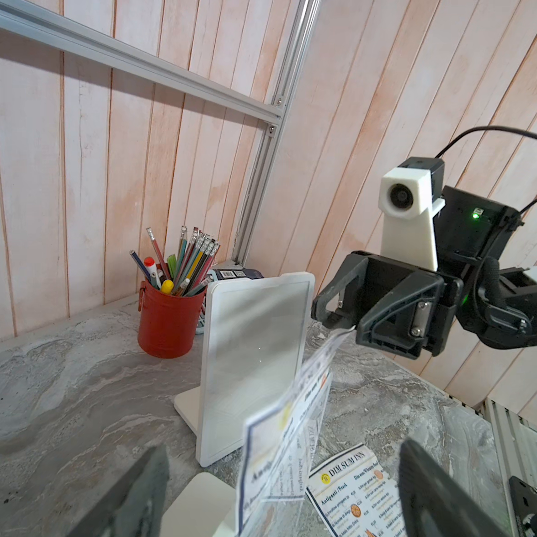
Q: Could you estimate how far the DIM SUM INN menu at <352, 492> is from the camera? (in cm)
A: 40.9 cm
Q: fingers to the red pencil cup at <169, 315> how far
(in cm)
A: 40.1 cm
Q: Relative to the hand, does the DIM SUM INN menu at <352, 492> fall on the left or right?
A: right
Q: Vertical offset of the DIM SUM INN menu at <352, 492> w.r.t. gripper axis, tool frame. (in cm)
A: 33.3 cm down
